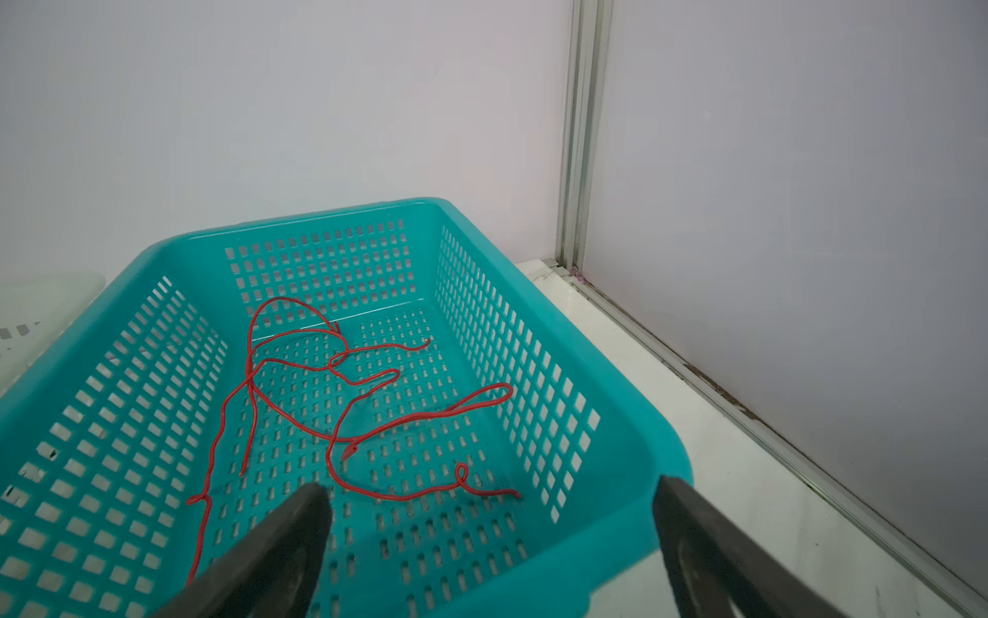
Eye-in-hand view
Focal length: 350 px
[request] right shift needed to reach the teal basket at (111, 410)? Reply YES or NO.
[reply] NO
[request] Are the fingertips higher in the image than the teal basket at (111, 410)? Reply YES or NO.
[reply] NO
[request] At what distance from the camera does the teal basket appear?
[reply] approx. 18.5 centimeters
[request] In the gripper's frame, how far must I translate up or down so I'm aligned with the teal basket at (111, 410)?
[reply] down by 4.5 centimeters
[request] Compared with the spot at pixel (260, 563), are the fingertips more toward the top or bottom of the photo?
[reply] top
